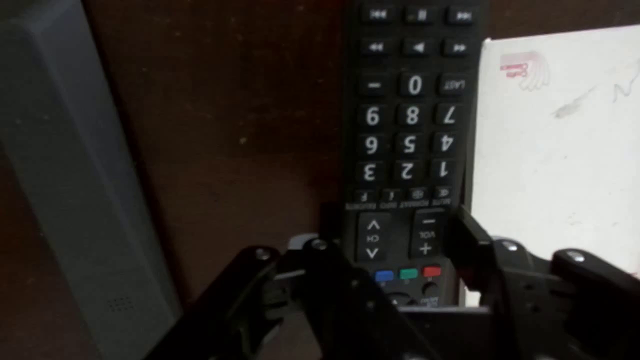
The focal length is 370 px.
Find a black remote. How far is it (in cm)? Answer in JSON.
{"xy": [414, 39], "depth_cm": 12.1}
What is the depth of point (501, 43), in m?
0.175
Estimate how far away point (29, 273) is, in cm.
19.0
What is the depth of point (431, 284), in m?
0.159
